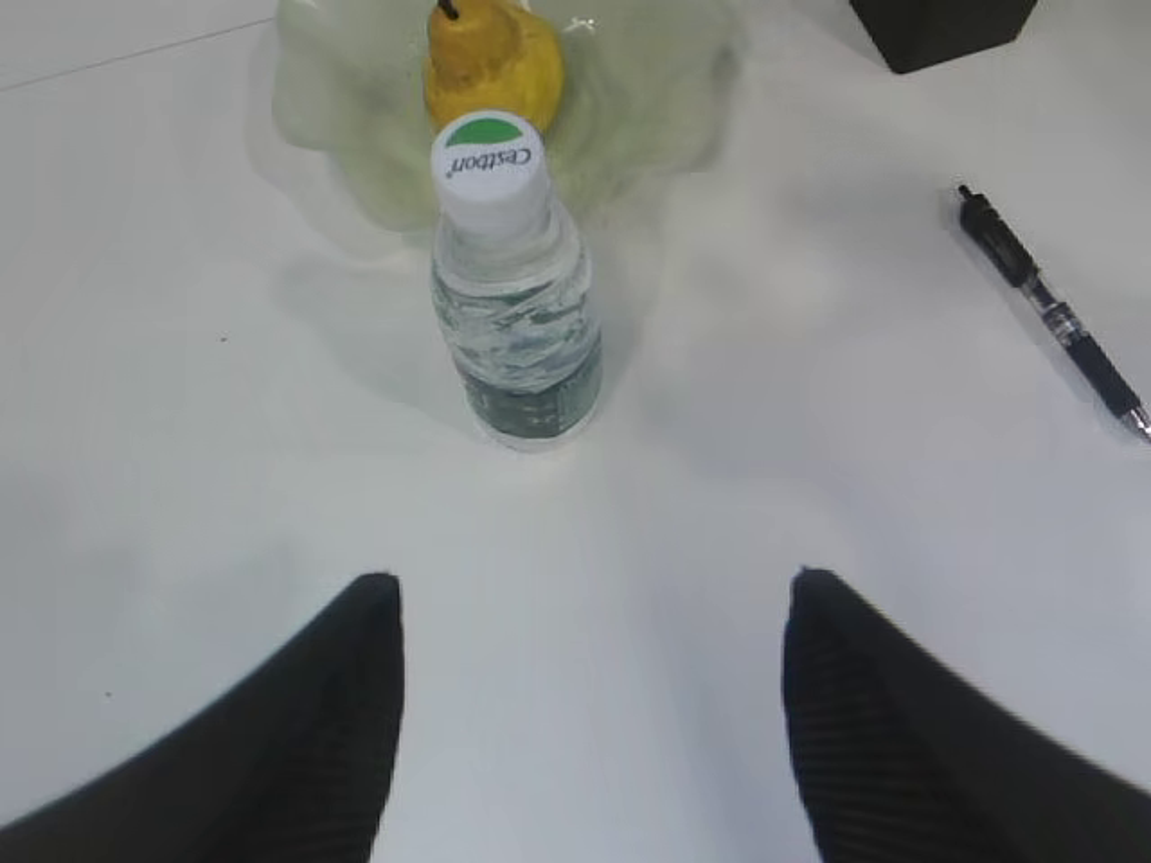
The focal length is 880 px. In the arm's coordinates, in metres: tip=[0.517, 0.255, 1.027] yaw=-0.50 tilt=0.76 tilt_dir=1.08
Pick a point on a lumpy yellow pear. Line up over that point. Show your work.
Lumpy yellow pear: at (493, 53)
Where the gripper would land: (592, 724)
Gap right in the picture: about -0.044 m
Gap up in the picture: about 0.277 m
Picture right, in the arm's axes = (cos(yaw), sin(yaw)) = (cos(-0.50), sin(-0.50)) = (0.878, -0.479)
Picture up, in the arm's axes = (-sin(yaw), cos(yaw)) = (0.479, 0.878)
Move = gap right * picture right + gap up * picture up = -0.044 * (0.878, -0.479) + 0.277 * (0.479, 0.878) = (0.094, 0.264) m
Target = tip + move = (0.517, 0.255) + (0.094, 0.264) = (0.611, 0.519) m
Length of the move = sqrt(0.094^2 + 0.264^2) = 0.280 m
Lined up before the move (within 0.02 m)? 0.280 >= 0.02, so no
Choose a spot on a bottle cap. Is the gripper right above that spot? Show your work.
Bottle cap: at (490, 166)
Where the gripper would land: (592, 724)
Gap right in the picture: about -0.028 m
Gap up in the picture: about 0.134 m
Picture right, in the arm's axes = (cos(yaw), sin(yaw)) = (cos(-0.50), sin(-0.50)) = (0.878, -0.479)
Picture up, in the arm's axes = (-sin(yaw), cos(yaw)) = (0.479, 0.878)
Move = gap right * picture right + gap up * picture up = -0.028 * (0.878, -0.479) + 0.134 * (0.479, 0.878) = (0.040, 0.131) m
Target = tip + move = (0.517, 0.255) + (0.040, 0.131) = (0.557, 0.386) m
Length of the move = sqrt(0.040^2 + 0.131^2) = 0.137 m
Lined up (within 0.02 m)? 0.137 >= 0.02, so no
